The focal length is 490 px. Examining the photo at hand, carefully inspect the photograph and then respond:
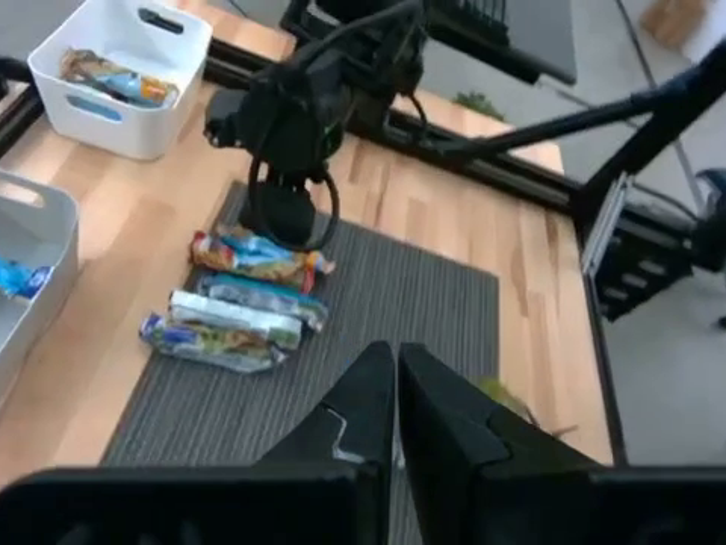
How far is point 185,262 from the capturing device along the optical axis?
0.503 m

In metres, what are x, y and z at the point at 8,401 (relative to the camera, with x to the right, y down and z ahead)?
(-0.284, 0.103, 0.379)

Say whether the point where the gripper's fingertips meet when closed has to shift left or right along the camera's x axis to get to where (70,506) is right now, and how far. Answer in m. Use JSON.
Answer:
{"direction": "left", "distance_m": 0.028}

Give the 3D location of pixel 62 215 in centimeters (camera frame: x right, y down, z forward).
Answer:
(-26.6, -5.0, 42.4)

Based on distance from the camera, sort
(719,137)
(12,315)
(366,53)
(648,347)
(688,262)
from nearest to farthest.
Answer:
1. (366,53)
2. (12,315)
3. (688,262)
4. (648,347)
5. (719,137)

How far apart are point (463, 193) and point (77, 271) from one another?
1.660ft

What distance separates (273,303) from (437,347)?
194 mm

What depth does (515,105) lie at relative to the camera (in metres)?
2.401

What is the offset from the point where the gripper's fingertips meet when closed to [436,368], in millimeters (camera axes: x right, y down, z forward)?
(6, -2, -19)

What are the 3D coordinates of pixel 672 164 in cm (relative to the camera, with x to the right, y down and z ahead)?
(169.8, -59.4, 271.6)

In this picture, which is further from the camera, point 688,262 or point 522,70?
point 522,70

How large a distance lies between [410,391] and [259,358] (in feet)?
1.276

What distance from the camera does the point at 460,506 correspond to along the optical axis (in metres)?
0.064

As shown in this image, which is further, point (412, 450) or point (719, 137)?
point (719, 137)

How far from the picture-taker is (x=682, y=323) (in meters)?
2.200

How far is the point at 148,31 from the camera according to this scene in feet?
2.013

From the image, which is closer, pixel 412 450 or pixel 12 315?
pixel 412 450

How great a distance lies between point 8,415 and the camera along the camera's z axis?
374 mm

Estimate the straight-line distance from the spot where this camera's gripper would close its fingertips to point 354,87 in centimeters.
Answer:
29.2

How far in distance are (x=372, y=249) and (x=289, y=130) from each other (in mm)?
268

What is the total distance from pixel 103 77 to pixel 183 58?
4.88 inches

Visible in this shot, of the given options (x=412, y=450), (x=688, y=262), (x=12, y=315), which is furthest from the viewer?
(x=688, y=262)

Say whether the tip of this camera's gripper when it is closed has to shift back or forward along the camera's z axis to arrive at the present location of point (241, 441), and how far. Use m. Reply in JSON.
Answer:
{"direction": "forward", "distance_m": 0.314}

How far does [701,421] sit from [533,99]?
163.8 cm

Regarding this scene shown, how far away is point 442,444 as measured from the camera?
70 millimetres

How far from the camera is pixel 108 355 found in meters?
0.425

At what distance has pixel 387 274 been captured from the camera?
23.06 inches
